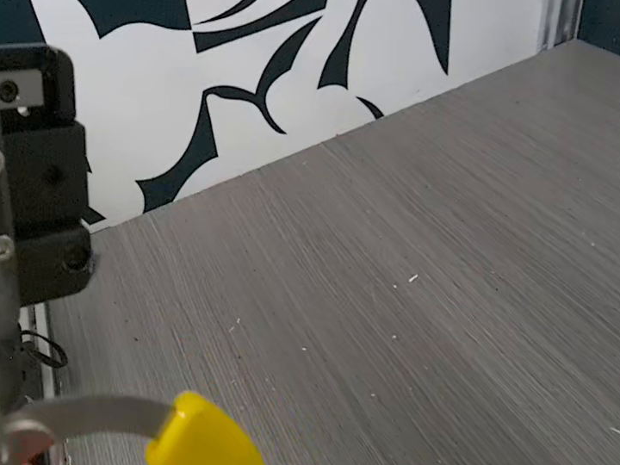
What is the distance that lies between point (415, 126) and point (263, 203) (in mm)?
208

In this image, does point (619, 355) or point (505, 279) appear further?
point (505, 279)

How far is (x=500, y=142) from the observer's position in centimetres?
70.4

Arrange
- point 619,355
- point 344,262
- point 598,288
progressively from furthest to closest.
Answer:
point 344,262, point 598,288, point 619,355

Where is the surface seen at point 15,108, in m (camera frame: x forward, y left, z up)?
(0.152, 0.084, 0.033)

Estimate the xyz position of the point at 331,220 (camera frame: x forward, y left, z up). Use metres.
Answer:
(0.633, -0.014, 0.010)

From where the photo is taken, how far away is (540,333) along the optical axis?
50.6 cm

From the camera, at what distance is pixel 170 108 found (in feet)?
2.314

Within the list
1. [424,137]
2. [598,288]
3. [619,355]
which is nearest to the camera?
[619,355]

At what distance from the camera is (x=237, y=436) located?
0.108 metres

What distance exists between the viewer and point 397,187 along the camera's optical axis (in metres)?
0.664

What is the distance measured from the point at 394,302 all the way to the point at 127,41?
1.293ft

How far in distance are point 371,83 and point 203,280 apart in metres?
0.378

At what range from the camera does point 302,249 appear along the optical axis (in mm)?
602

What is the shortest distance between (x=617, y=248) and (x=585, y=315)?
8.1 centimetres

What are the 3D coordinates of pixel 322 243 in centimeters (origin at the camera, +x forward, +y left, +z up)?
(60.6, -0.6, -1.2)

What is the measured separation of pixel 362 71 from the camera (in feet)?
2.644

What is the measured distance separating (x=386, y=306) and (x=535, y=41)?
1.732 ft

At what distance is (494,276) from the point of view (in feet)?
1.821

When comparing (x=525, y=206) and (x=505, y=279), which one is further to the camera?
(x=525, y=206)

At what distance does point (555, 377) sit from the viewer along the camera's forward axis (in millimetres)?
474

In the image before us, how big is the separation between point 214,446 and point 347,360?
398 mm

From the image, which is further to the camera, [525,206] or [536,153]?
[536,153]
